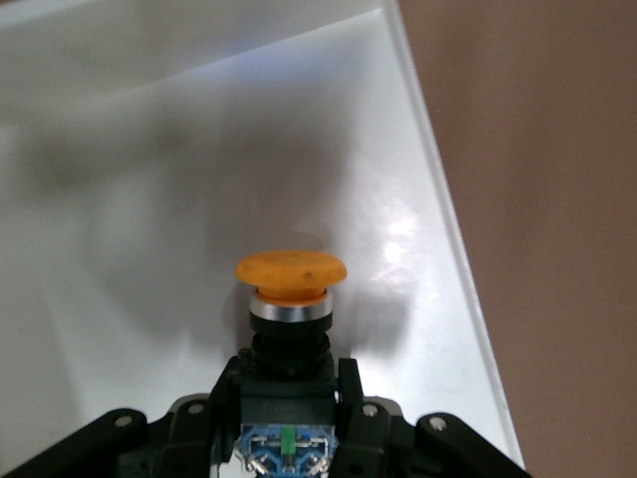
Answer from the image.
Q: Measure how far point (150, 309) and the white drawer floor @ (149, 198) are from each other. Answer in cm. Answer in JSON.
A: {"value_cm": 4.9}
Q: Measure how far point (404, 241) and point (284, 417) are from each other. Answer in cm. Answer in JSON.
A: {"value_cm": 9.0}
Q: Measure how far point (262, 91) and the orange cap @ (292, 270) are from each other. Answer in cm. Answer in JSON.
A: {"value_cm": 8.0}
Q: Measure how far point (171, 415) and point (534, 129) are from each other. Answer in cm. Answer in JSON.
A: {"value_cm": 36.0}
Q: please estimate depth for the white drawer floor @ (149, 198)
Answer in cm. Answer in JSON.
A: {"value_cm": 16.7}
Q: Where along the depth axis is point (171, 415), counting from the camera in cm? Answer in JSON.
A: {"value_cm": 12.0}
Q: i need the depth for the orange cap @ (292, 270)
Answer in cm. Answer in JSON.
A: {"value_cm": 14.0}
